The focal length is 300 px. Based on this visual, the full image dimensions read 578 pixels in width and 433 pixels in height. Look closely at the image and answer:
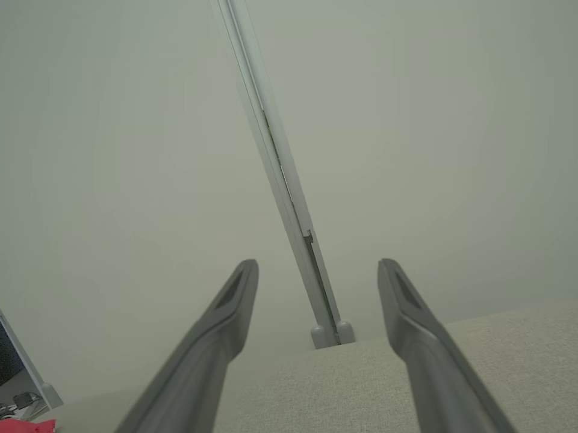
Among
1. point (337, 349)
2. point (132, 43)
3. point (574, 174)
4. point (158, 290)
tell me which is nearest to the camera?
point (337, 349)

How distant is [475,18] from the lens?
1.883ft

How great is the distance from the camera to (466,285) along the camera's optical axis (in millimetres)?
654

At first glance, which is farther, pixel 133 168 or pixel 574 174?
pixel 133 168

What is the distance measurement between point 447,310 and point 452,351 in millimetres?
724

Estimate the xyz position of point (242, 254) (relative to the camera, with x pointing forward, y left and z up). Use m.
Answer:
(0.765, 0.120, -0.097)

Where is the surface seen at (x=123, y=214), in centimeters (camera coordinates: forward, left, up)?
(81.3, 43.2, 0.2)

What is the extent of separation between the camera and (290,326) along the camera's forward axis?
773mm

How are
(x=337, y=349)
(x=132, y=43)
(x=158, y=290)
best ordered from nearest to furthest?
(x=337, y=349), (x=132, y=43), (x=158, y=290)

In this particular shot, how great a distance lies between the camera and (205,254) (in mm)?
786

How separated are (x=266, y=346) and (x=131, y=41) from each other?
2.671 ft

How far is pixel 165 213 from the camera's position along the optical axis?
0.789 meters

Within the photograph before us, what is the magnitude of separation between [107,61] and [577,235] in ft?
3.711

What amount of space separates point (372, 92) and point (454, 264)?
1.399ft

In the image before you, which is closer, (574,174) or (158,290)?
(574,174)

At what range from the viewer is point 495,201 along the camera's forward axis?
61.4 cm

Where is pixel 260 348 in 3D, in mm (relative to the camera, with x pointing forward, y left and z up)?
(801, 80, -365)

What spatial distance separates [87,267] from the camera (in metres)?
0.864

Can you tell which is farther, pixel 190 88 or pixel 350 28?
pixel 190 88

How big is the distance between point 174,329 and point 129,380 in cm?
24.9

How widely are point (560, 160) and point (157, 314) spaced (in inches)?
41.23

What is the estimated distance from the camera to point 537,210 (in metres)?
0.595

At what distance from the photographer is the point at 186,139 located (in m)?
0.746
